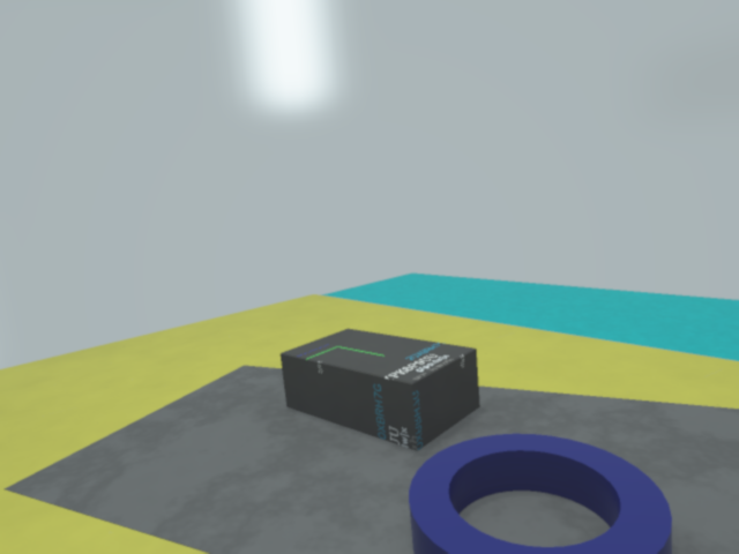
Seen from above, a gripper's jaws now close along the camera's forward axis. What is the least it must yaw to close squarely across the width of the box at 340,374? 42°
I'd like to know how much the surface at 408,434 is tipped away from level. 90°
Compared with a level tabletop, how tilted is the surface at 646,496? 0°
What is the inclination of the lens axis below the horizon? 9°
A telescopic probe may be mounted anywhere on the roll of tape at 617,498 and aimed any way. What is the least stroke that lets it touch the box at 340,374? 0.04 m
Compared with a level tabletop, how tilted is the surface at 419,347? 0°
